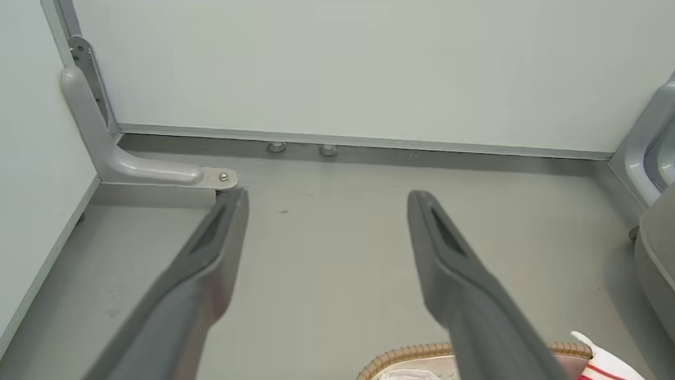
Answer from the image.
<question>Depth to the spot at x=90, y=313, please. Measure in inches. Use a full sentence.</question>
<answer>The range from the camera to the spot at x=90, y=313 is 20.3 inches.</answer>
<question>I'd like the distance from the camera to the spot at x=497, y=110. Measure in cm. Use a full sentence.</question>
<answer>Looking through the camera, the spot at x=497, y=110 is about 69.3 centimeters away.</answer>
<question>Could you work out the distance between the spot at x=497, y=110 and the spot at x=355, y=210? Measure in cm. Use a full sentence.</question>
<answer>The 3D distance between the spot at x=497, y=110 and the spot at x=355, y=210 comes to 29.8 centimeters.</answer>
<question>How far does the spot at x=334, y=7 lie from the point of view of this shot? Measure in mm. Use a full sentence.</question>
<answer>Looking through the camera, the spot at x=334, y=7 is about 554 millimeters away.</answer>
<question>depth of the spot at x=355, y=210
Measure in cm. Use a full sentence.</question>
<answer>The estimated depth of the spot at x=355, y=210 from the camera is 70.0 centimeters.</answer>
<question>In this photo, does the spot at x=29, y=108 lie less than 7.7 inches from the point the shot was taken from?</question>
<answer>No</answer>
